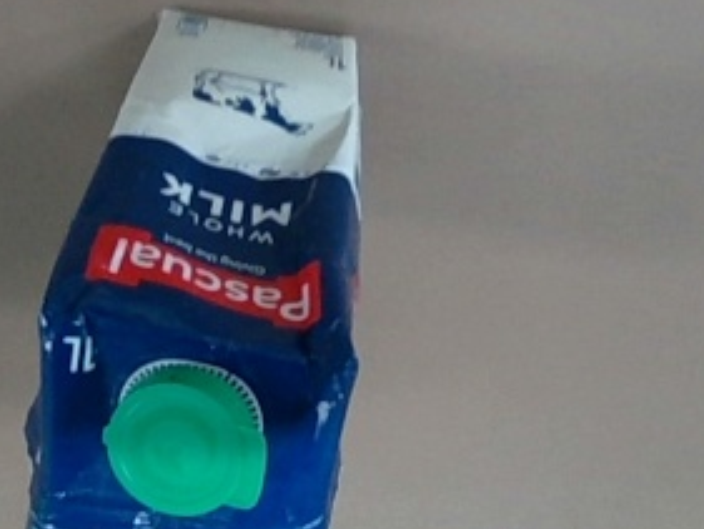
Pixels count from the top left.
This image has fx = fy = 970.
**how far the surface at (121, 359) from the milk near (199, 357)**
1.7 cm.

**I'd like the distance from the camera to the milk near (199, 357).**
21.1 cm.

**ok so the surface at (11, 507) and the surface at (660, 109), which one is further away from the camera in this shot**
The surface at (11, 507).

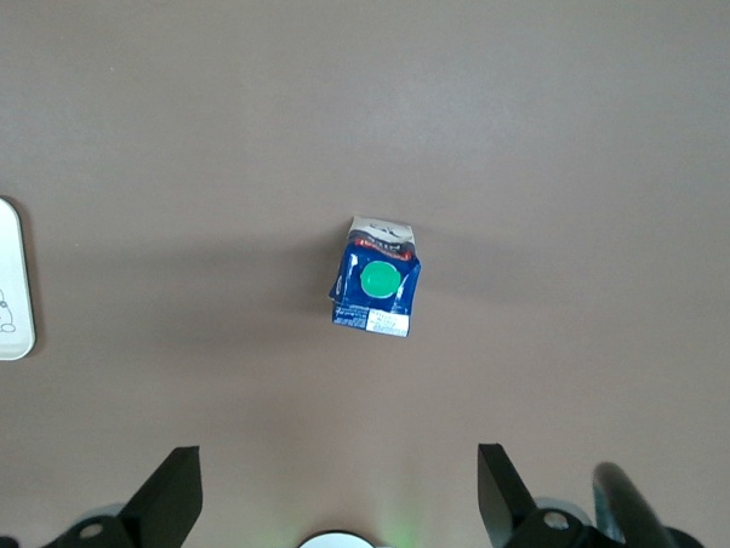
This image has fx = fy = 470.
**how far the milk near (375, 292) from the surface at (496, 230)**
25.8 cm.

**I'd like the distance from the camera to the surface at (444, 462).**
67.7 cm.

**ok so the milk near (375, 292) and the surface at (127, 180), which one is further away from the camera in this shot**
The surface at (127, 180).

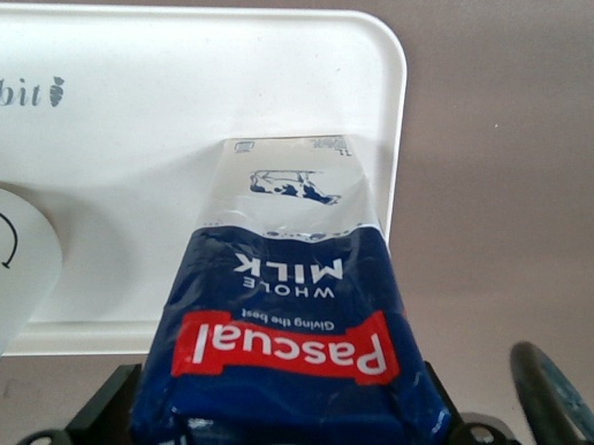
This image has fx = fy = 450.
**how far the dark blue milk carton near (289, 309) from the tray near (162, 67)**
17.4 cm.

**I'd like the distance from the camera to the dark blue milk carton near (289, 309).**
12.7 cm.

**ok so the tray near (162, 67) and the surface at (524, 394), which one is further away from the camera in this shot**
The tray near (162, 67).

